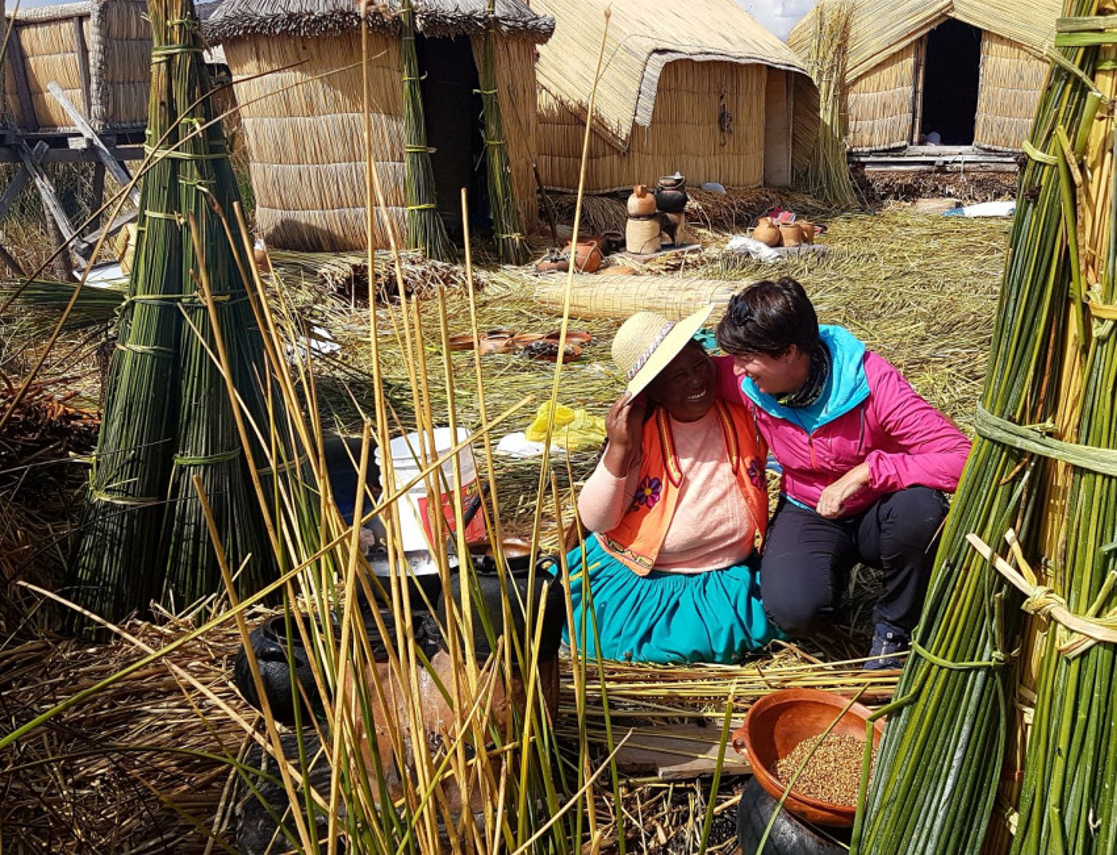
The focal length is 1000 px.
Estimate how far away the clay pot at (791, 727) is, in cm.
201.4
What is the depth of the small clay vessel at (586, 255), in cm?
791.4
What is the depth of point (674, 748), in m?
2.217
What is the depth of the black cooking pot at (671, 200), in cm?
896.9
